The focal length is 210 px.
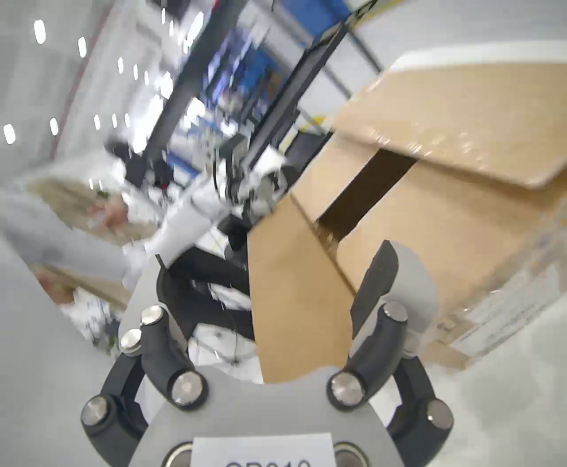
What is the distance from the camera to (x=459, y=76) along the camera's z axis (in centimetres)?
20.7

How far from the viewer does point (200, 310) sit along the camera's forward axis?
873mm

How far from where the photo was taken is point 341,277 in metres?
0.209

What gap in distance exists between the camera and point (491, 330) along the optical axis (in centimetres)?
17.1

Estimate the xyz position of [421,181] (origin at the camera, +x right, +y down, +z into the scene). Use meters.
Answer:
(0.128, -0.038, 0.195)

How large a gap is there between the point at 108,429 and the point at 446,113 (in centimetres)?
29.9

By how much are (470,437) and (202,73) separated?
1.113 meters

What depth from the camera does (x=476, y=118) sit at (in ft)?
0.561

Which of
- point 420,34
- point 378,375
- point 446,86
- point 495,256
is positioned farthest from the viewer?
point 420,34

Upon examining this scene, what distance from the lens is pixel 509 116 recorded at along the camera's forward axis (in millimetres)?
150

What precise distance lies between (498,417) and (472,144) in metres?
0.259

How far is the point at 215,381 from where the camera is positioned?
2.37 inches

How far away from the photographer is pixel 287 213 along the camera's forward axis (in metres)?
0.357

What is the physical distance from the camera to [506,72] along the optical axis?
0.166 meters

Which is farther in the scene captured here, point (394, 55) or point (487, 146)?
point (394, 55)

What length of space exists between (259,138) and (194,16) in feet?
11.278

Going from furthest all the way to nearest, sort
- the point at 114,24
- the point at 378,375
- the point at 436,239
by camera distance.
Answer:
the point at 114,24
the point at 436,239
the point at 378,375

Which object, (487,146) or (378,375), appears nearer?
(378,375)

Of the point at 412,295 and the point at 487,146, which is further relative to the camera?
the point at 487,146

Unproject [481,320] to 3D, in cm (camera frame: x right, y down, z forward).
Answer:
(15.2, 7.6, 15.4)

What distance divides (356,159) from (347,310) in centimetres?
21.3

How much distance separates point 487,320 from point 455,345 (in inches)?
1.26

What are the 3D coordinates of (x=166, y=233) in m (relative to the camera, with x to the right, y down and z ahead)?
(-0.320, 0.032, 0.582)
